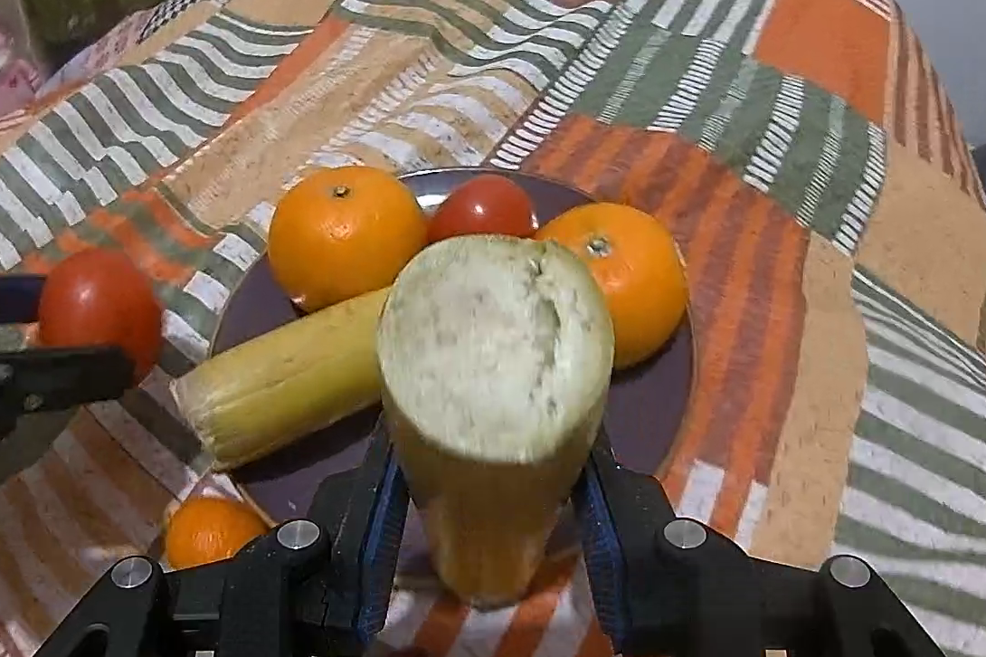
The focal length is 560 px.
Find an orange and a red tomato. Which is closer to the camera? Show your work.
Orange: at (628, 252), depth ≈ 18.8 cm
Red tomato: at (95, 296), depth ≈ 14.4 cm
Depths: 14.4 < 18.8
Closer to the camera: red tomato
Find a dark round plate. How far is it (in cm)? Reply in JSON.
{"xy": [648, 398], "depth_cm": 19.4}
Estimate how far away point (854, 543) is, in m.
0.162
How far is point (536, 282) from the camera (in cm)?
8.9
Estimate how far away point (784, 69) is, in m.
0.334
